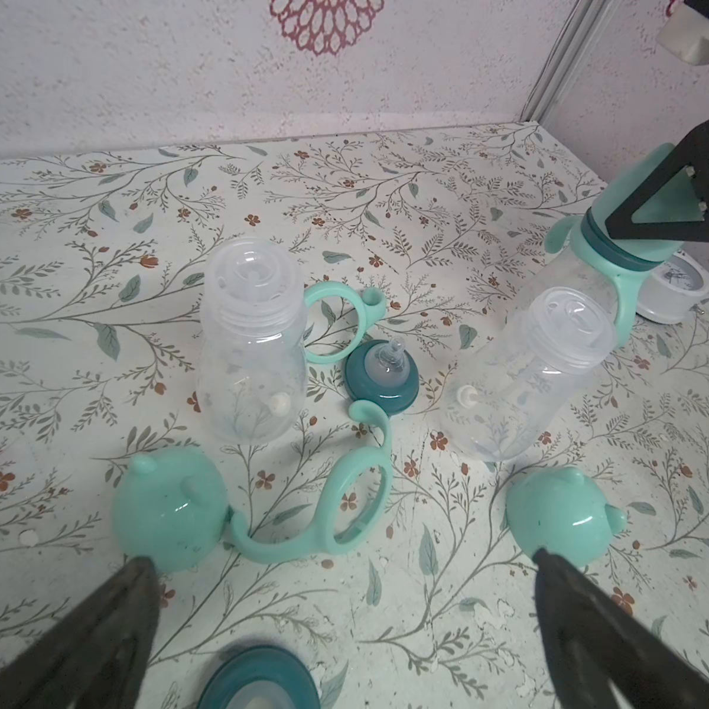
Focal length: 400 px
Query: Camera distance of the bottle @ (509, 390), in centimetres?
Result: Around 27.0 cm.
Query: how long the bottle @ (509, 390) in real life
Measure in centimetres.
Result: My estimate is 13.9 cm.
